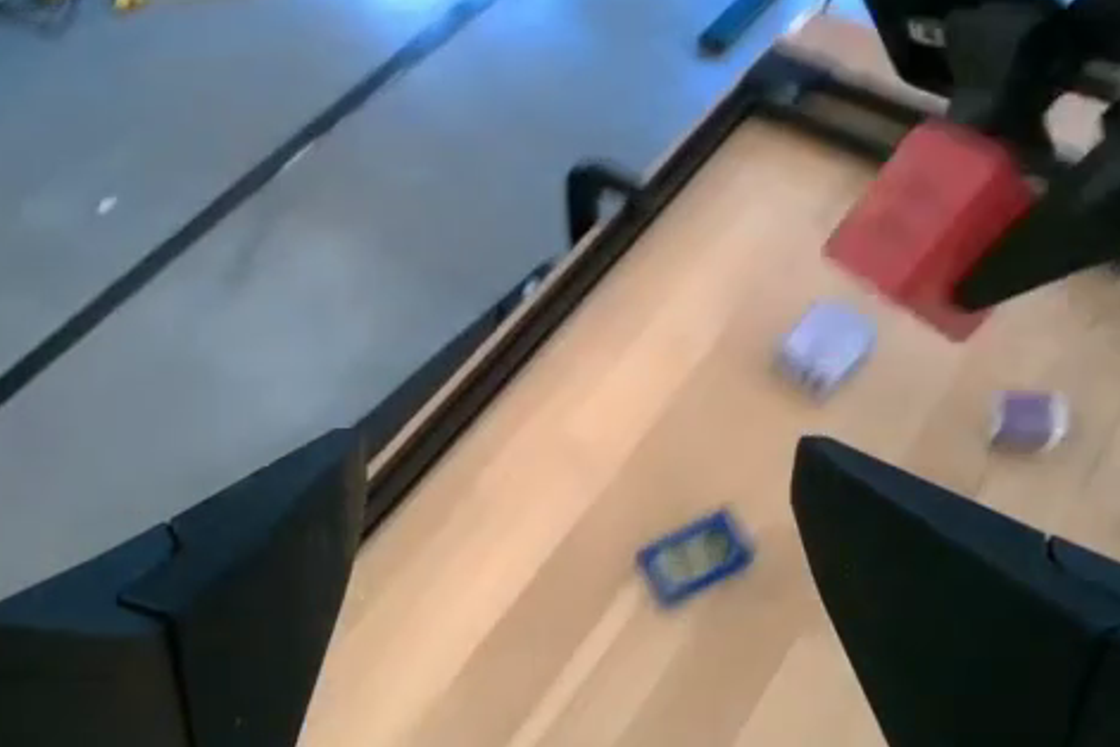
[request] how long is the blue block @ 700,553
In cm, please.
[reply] 6.1 cm.
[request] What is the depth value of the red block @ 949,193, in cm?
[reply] 20.5 cm.
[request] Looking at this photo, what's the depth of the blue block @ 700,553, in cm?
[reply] 46.8 cm.
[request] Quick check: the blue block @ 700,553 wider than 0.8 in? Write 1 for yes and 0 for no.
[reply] 1
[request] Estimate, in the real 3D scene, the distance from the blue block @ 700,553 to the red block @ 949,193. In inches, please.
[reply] 12.4 in.
